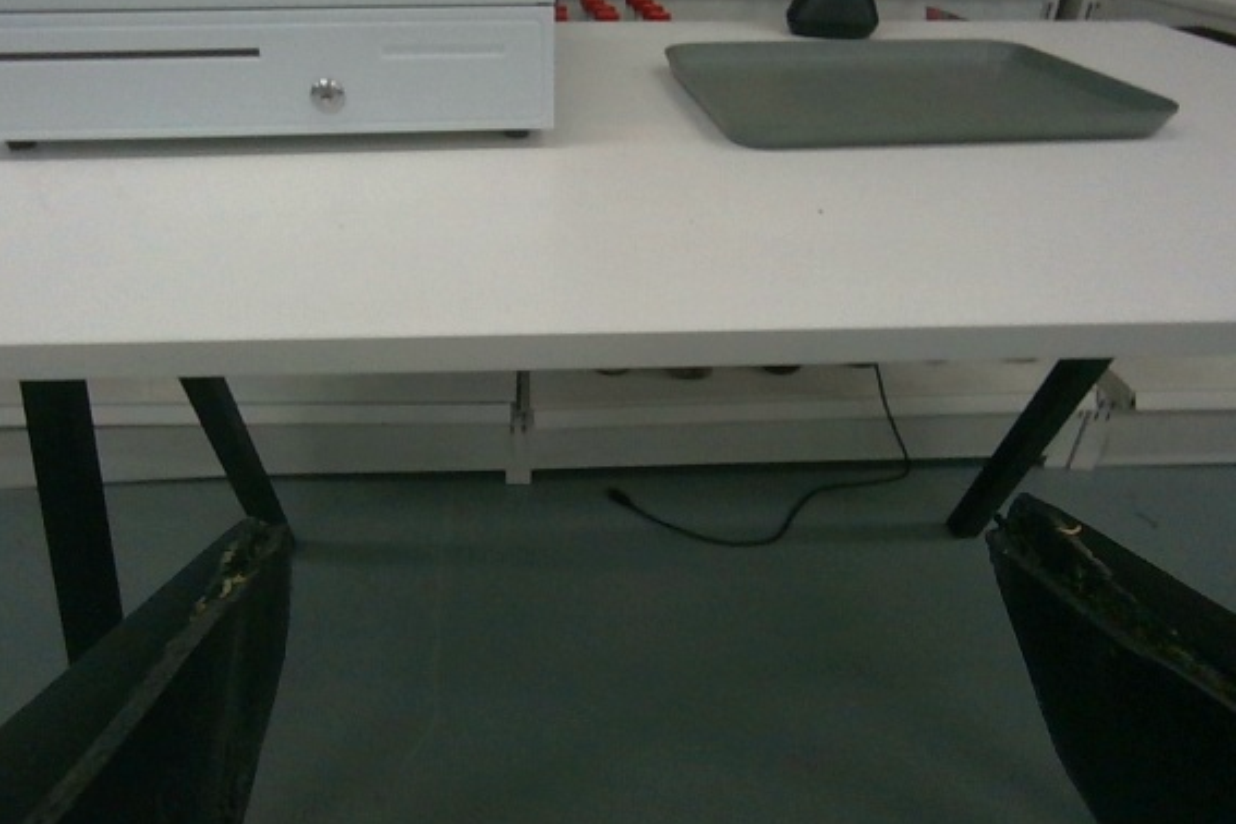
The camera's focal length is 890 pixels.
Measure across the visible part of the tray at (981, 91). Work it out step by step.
Real span ≈ 35.2 cm
Opposite edges: (692, 95), (1145, 90)
Apparent span = √((1145 - 692)² + (95 - 90)²) = 453 px
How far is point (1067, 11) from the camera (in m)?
1.473
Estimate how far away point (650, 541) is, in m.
1.307
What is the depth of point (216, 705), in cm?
8.4
